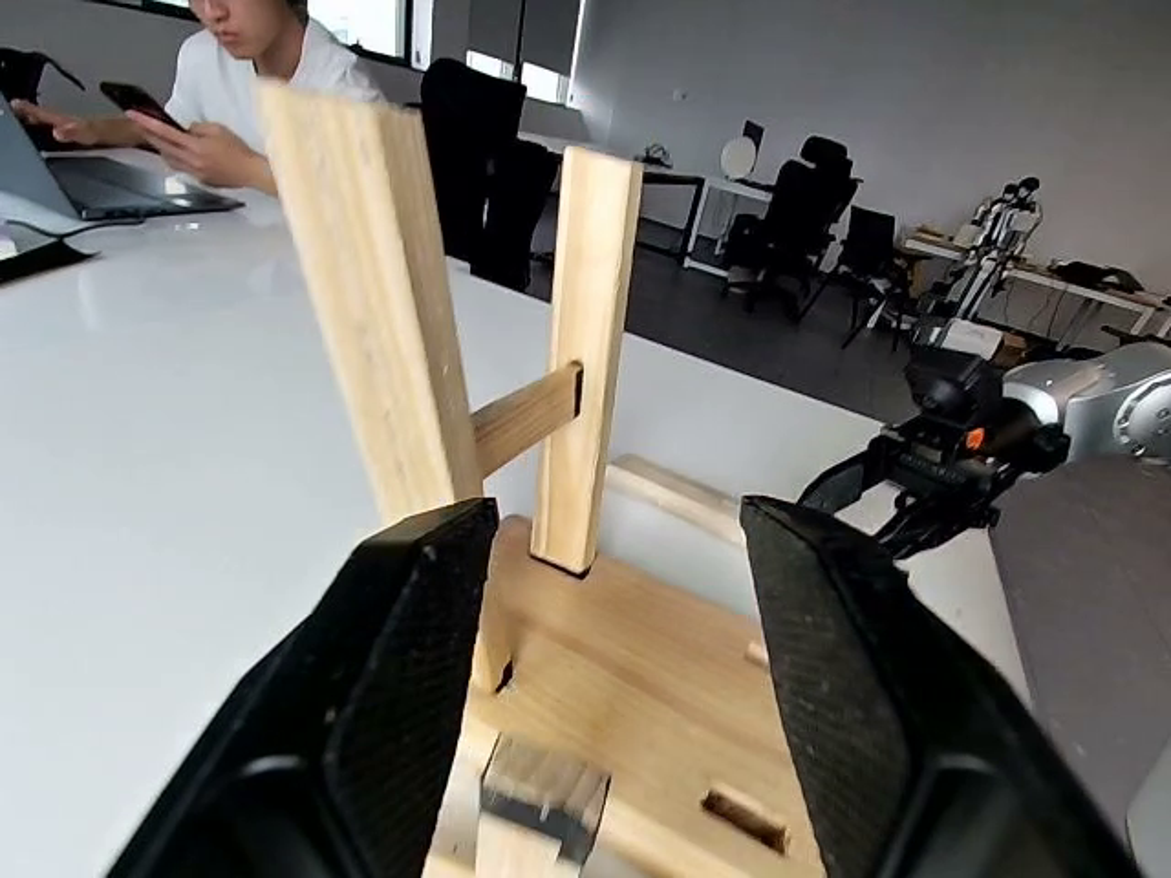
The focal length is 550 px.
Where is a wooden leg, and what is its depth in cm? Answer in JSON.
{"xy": [599, 183], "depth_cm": 25.5}
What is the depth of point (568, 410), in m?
0.281
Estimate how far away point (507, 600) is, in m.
0.303
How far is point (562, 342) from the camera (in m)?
0.284
